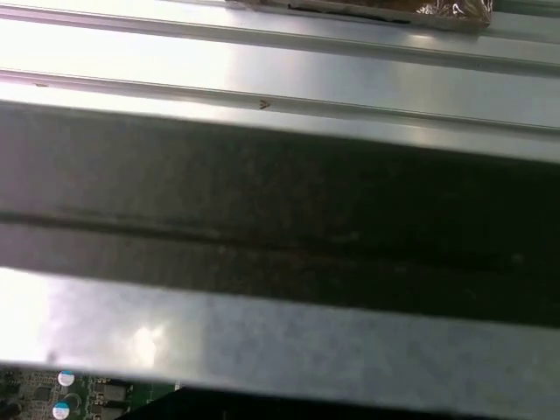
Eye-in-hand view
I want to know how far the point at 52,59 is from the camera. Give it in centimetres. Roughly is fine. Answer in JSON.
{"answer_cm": 20}
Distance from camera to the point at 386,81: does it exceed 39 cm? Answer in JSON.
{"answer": false}
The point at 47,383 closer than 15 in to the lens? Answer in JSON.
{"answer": true}
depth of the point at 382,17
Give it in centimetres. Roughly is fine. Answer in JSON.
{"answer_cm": 21}
